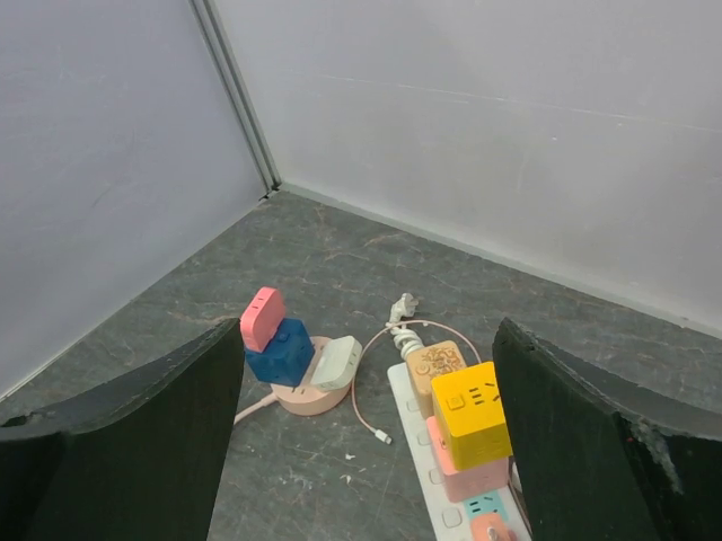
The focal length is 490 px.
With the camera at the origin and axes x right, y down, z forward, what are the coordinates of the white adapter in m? -0.040, 0.107, 0.559
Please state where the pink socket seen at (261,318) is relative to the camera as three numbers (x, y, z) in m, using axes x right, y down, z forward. -0.123, 0.051, 0.535
